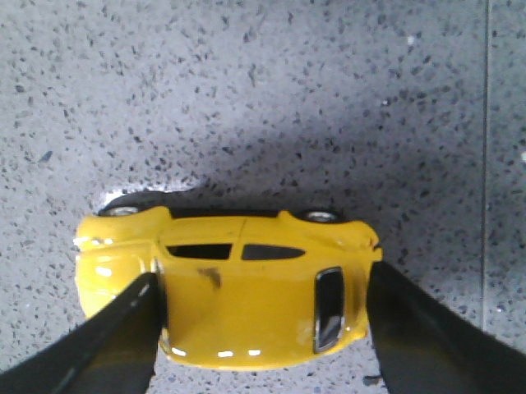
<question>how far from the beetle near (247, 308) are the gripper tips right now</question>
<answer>roughly 10 millimetres</answer>
